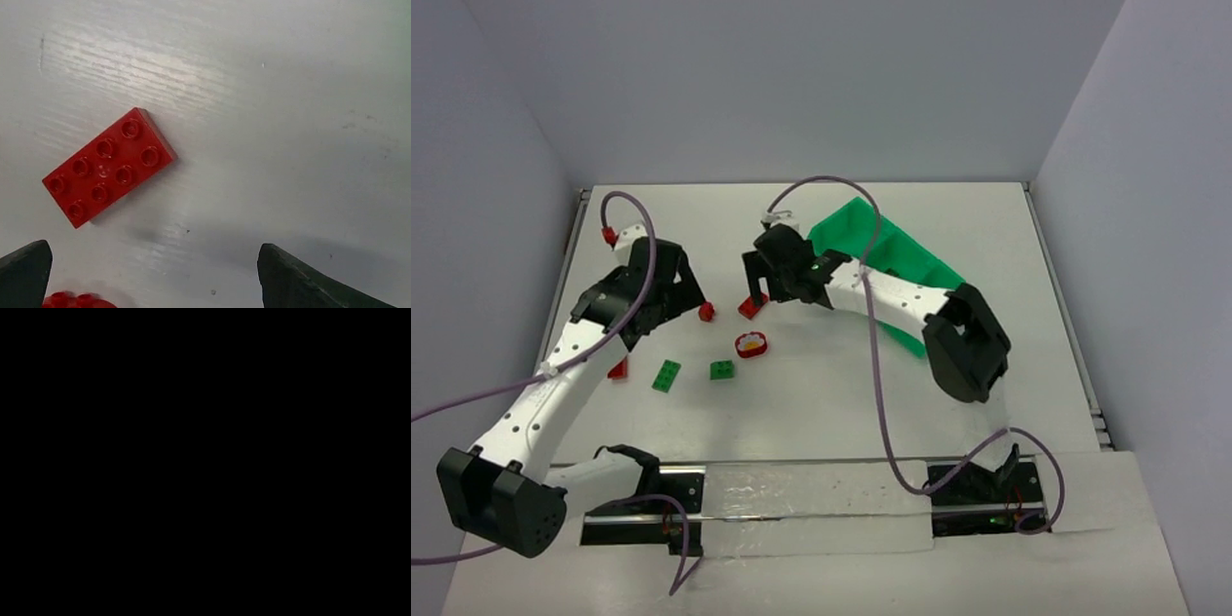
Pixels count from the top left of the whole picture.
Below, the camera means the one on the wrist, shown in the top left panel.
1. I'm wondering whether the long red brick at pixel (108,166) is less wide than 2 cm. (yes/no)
No
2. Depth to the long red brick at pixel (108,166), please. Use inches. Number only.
7.4
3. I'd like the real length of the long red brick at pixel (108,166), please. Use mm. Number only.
64
